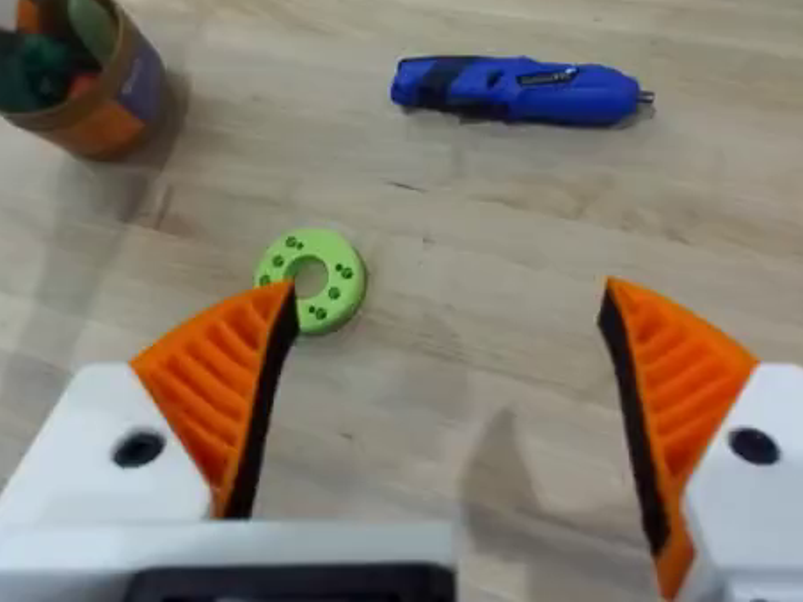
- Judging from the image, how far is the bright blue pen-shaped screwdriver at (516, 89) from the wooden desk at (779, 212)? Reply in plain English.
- It's about 227 mm.
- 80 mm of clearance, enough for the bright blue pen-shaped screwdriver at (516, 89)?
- yes
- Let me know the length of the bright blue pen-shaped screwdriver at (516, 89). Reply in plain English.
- Probably 216 mm.
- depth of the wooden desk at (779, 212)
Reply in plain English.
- 504 mm, roughly.
